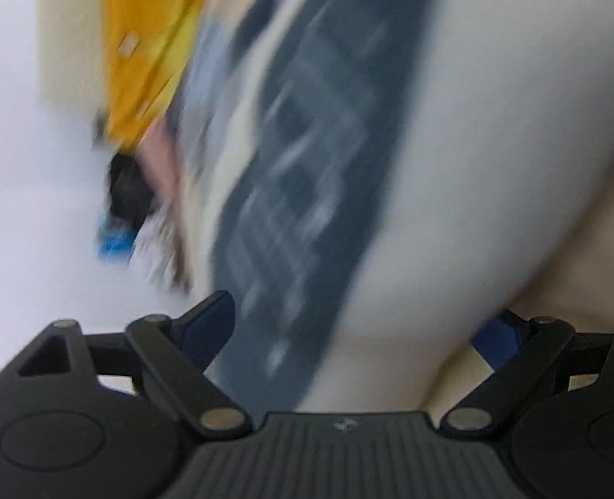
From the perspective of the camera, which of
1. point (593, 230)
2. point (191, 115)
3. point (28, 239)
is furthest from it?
point (28, 239)

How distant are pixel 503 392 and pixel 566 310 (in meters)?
0.09

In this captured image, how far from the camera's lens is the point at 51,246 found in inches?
56.97

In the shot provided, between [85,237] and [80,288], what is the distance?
0.738ft

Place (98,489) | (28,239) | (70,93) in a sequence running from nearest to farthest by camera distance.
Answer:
(98,489) → (70,93) → (28,239)

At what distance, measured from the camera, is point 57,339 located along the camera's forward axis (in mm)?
81

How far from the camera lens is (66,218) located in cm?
153.8

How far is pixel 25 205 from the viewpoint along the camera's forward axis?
1.49m

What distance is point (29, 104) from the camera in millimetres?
1204

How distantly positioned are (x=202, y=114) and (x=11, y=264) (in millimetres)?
1161

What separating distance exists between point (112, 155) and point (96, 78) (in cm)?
45.8

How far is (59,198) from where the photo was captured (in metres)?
1.57

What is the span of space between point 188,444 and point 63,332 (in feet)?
0.15

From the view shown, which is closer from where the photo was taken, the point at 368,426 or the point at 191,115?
the point at 368,426

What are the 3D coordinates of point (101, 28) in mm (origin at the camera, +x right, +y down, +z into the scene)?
(-587, -584, 956)

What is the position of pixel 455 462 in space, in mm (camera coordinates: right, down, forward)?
(19, 30, 50)

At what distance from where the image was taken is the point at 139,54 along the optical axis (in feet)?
3.02

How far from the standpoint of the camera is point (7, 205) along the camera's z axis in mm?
1455

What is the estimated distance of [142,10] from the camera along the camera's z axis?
83.0 cm

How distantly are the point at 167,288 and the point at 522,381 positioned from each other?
1.56 m

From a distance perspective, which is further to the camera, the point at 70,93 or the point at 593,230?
the point at 70,93

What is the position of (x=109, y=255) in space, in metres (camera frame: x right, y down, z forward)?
(-0.766, 0.041, 1.523)

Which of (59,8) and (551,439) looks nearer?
(551,439)
